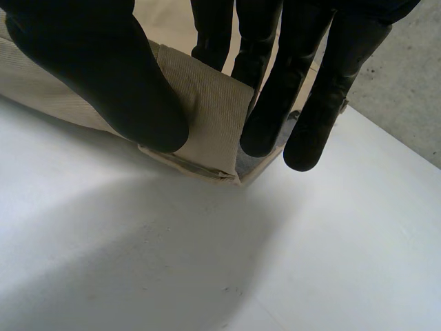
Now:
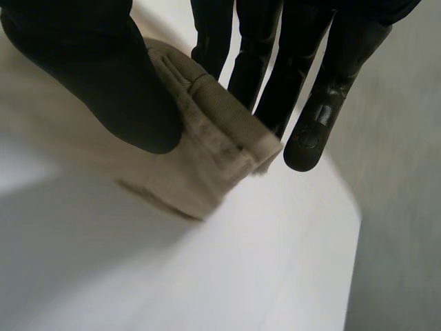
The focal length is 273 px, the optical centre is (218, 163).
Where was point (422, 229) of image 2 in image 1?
out of view
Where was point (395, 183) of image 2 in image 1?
out of view
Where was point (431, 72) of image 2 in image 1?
out of view
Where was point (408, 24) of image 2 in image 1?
out of view
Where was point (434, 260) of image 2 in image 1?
out of view
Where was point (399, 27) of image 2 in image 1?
out of view
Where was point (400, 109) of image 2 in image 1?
out of view
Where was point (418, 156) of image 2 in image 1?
out of view
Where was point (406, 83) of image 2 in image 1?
out of view
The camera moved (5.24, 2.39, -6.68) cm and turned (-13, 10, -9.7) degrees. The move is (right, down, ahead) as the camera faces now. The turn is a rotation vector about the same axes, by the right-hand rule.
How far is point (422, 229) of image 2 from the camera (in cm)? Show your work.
In image 1: out of view, so can't triangulate
Estimated depth ≈ 61.4 cm
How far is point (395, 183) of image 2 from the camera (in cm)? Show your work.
In image 1: out of view, so can't triangulate
Estimated depth ≈ 61.0 cm
